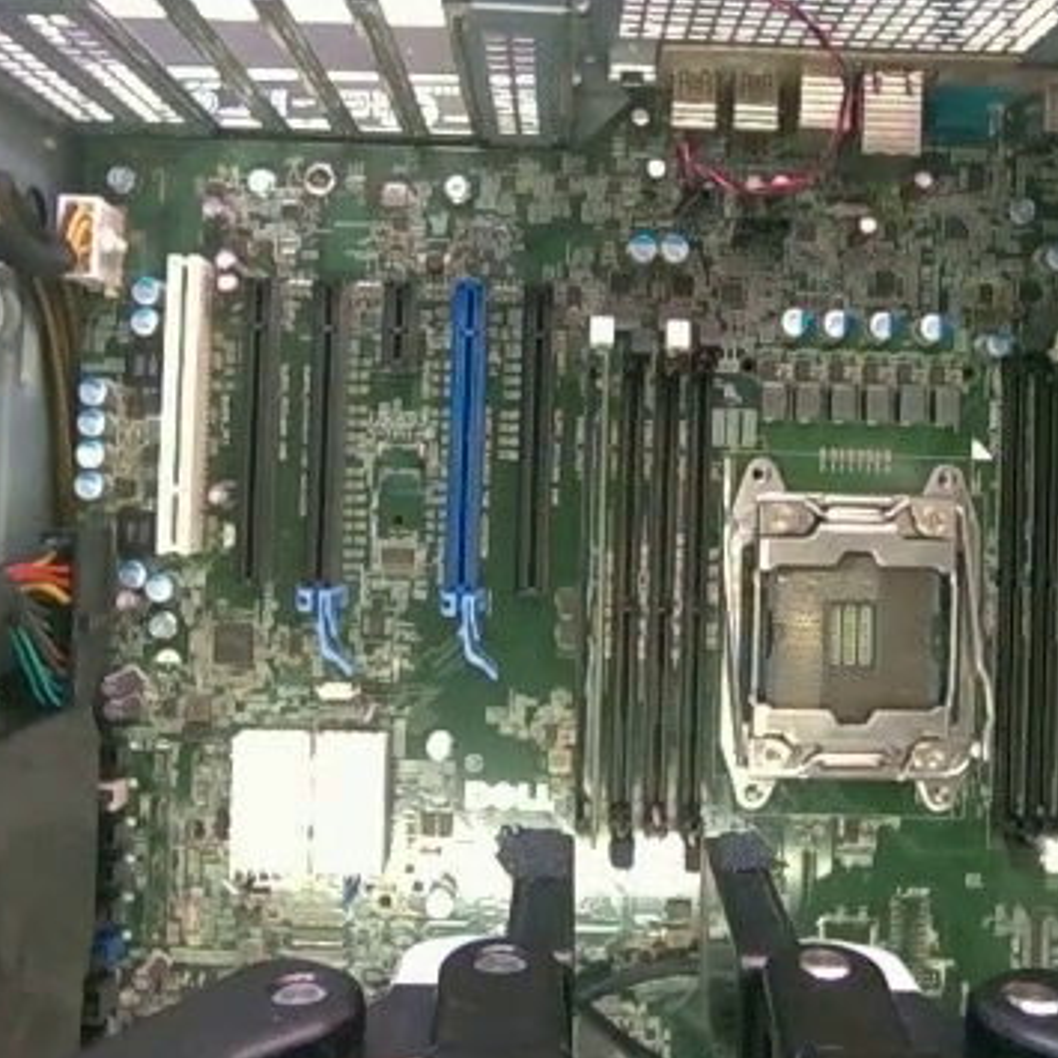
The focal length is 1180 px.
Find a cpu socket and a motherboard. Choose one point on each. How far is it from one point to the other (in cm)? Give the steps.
Cpu socket: at (856, 600), depth: about 35.0 cm
Motherboard: at (630, 508), depth: about 35.1 cm
Offset across the image: about 7.3 cm
Depth offset = 35.1 - 35.0 = 0.1 cm
Total distance = sqrt(offset across the image^2 + depth offset^2) = sqrt(7.3^2 + 0.1^2) = 7.3 cm
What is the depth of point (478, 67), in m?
0.28
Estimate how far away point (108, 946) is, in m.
0.34
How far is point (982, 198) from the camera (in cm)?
35.8
